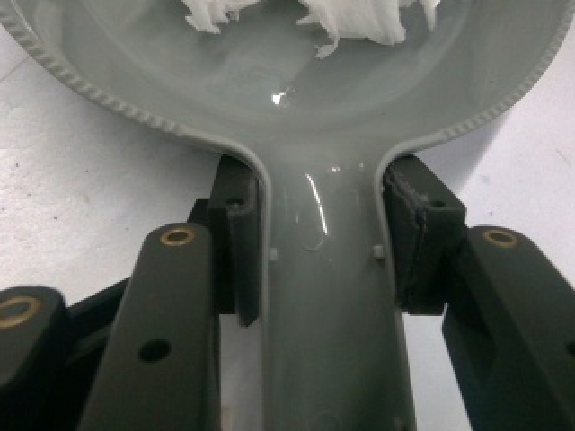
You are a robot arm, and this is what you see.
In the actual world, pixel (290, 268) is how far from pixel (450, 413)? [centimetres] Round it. 7 centimetres
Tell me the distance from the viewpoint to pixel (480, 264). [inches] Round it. 3 inches
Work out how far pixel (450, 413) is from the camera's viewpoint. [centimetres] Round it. 11 centimetres
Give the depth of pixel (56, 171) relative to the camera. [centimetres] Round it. 11 centimetres
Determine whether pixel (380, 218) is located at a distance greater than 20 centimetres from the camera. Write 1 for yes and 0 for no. 0
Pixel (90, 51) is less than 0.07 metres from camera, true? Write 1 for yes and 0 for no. 0
